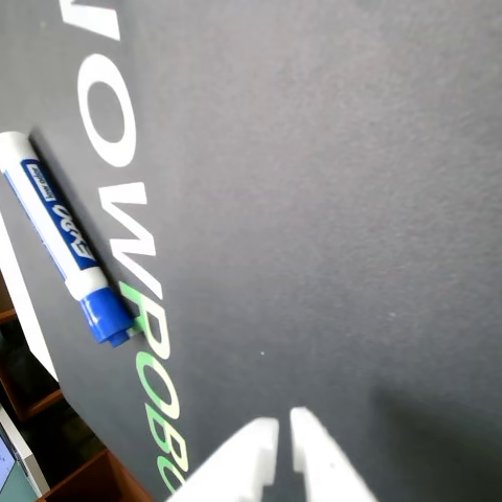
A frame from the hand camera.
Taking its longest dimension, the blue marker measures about 4.7 inches.
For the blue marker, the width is 0.6 inches.
